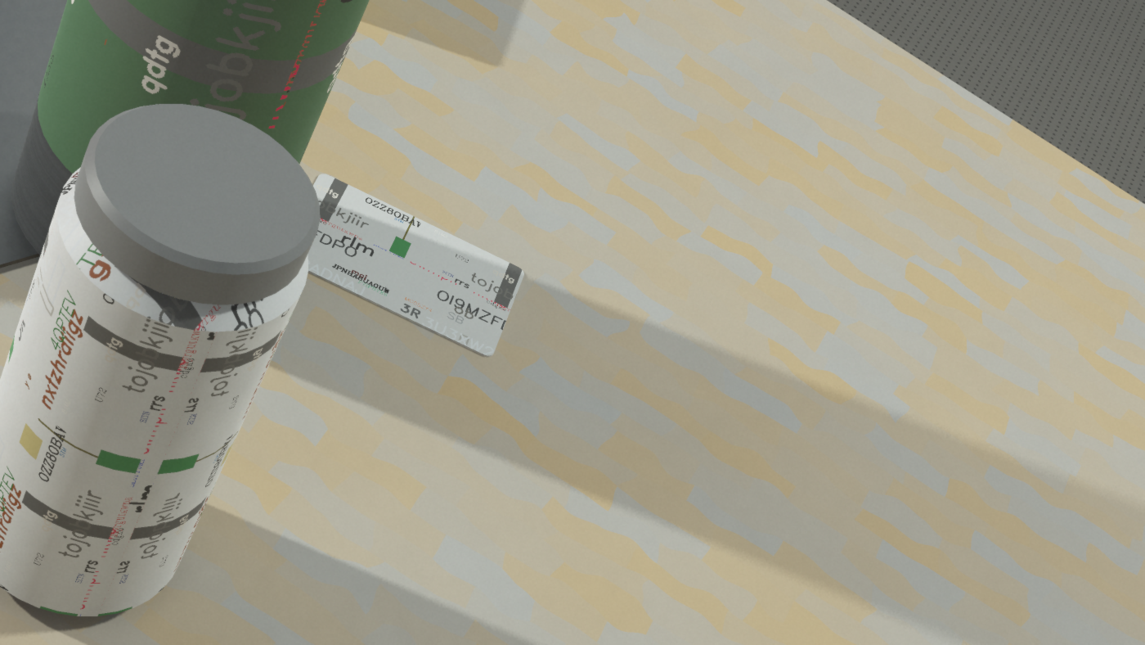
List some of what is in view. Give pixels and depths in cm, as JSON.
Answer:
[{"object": "jar", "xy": [143, 350], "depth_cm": 50.7}]

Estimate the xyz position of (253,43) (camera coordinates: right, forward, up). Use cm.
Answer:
(-9.5, 60.6, 8.3)

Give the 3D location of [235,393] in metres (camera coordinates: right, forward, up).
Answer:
(-0.088, 0.532, -0.019)

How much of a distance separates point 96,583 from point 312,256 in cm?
19.2

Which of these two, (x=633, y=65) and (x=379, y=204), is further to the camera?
(x=633, y=65)

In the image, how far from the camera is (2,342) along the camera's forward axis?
647mm

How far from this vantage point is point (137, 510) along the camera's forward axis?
0.55 metres

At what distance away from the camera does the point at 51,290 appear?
0.51 metres

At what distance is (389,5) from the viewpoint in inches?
33.82

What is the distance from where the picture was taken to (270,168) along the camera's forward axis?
52.4 cm

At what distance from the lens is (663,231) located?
827mm

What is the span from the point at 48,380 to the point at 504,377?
0.23 meters

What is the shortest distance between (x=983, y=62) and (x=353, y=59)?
1841 millimetres

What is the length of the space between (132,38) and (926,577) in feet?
1.13

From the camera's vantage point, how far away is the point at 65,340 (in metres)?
0.52

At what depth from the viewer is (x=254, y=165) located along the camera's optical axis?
0.52 metres

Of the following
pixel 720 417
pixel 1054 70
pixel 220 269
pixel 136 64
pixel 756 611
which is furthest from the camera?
pixel 1054 70

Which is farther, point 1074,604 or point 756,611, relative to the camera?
point 1074,604
